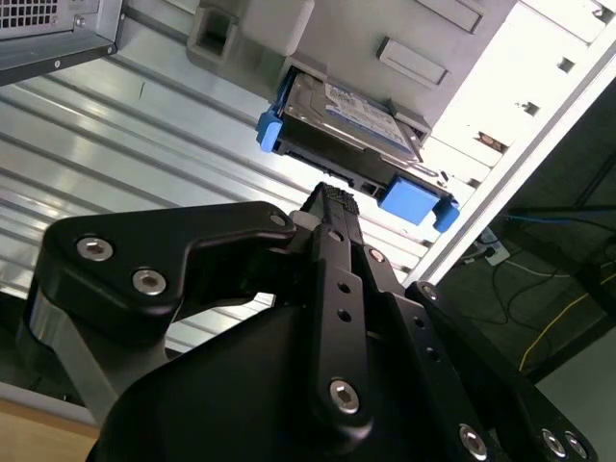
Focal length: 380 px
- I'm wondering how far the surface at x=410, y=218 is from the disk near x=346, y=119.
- 68mm.
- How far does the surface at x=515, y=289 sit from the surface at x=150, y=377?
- 1627mm.
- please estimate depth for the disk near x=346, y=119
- 222mm.
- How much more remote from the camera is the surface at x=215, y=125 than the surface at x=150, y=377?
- 291mm.
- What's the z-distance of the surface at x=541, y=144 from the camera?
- 348mm.
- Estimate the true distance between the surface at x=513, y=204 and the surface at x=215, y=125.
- 1179mm.
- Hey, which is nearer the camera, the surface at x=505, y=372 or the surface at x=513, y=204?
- The surface at x=505, y=372.
